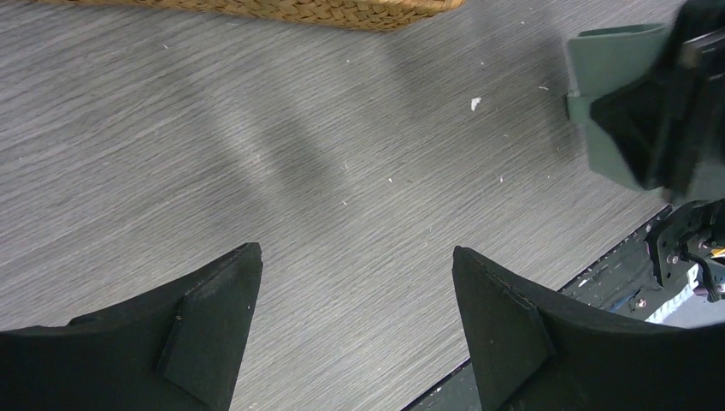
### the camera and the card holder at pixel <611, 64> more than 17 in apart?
no

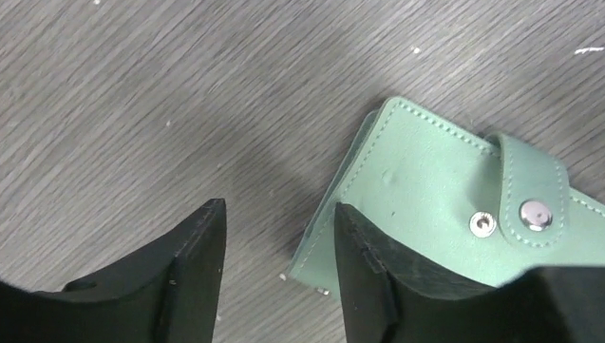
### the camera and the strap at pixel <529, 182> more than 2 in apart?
yes

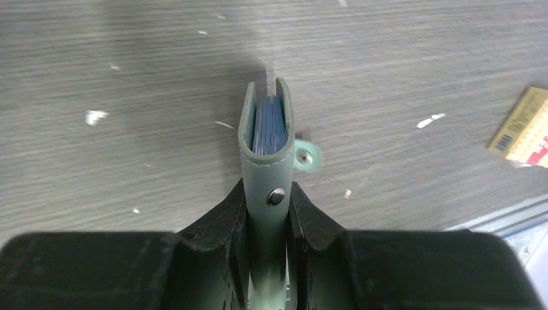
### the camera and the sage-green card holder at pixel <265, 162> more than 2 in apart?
yes

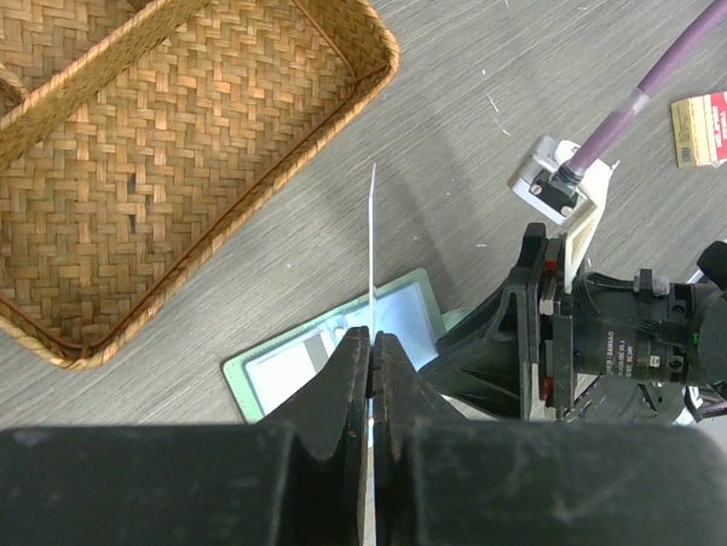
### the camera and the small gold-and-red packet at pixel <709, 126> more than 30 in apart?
no

